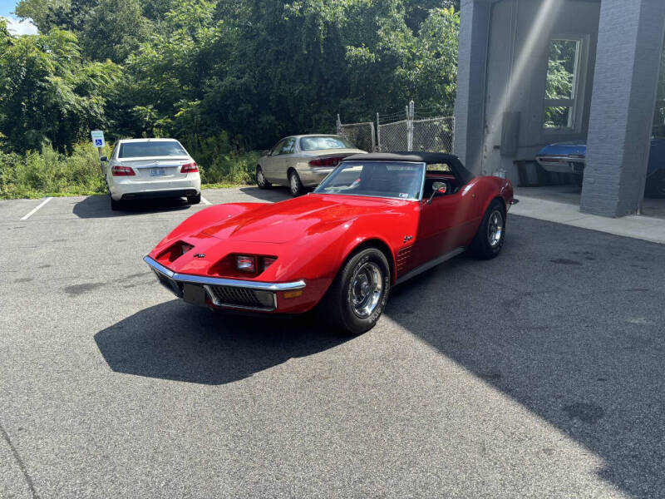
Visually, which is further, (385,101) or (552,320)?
(385,101)

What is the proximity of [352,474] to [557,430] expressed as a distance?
1.17 m

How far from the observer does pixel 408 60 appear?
735 inches

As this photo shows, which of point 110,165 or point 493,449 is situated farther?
point 110,165

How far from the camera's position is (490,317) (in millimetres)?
4367

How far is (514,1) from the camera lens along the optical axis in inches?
484

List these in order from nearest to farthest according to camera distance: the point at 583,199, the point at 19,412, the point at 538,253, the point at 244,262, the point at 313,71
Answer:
the point at 19,412 → the point at 244,262 → the point at 538,253 → the point at 583,199 → the point at 313,71

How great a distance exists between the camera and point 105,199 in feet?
41.0

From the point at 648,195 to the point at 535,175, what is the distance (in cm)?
274

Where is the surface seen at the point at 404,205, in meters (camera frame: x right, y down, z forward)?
(0.68, -0.41, 4.72)

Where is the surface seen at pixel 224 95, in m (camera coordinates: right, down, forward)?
(-4.19, -5.96, 19.30)

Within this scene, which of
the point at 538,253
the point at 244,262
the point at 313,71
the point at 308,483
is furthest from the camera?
the point at 313,71

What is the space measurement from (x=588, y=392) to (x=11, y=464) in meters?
3.27

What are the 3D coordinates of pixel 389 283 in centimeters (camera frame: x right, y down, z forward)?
(50, 29, 434)

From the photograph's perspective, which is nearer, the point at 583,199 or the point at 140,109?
the point at 583,199

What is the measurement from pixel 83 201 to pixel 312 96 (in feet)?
32.4

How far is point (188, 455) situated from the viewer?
258 cm

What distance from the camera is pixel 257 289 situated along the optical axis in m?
3.48

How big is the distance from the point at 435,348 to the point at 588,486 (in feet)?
5.19

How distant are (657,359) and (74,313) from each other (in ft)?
15.9

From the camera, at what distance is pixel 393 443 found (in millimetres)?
2639

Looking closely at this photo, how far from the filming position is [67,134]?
17.8 m

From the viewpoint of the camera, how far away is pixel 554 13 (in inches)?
512
